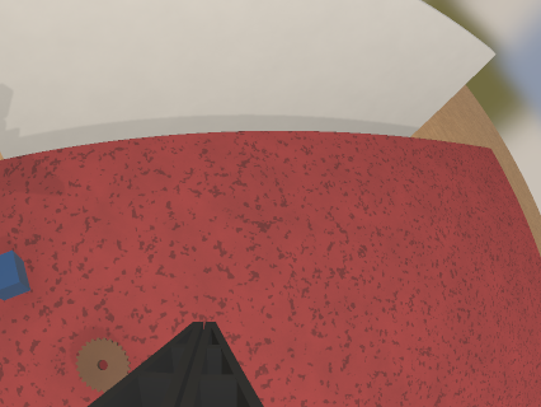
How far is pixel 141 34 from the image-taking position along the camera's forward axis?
15.56 inches

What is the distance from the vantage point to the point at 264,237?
0.32m

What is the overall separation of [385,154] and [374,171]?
55 millimetres

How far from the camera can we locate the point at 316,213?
35.7 centimetres

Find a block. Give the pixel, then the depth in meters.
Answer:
(6,275), 0.176 meters

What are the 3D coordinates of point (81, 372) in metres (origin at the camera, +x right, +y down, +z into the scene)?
(-0.141, 0.125, 0.181)

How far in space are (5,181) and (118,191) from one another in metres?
0.12

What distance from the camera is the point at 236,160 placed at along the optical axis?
349mm

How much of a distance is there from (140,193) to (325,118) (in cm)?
59.2

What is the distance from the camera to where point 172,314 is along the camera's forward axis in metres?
0.24

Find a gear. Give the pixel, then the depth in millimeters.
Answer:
[93, 363], 188 millimeters

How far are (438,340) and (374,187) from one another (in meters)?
0.22

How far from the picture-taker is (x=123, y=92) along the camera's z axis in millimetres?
478

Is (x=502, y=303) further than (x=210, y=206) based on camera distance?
Yes

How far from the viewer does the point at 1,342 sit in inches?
6.68

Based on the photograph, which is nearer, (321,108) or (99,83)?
(99,83)

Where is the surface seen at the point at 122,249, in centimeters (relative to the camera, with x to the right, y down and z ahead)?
(-13.1, 3.9, 25.3)

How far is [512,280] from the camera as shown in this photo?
1.619 ft
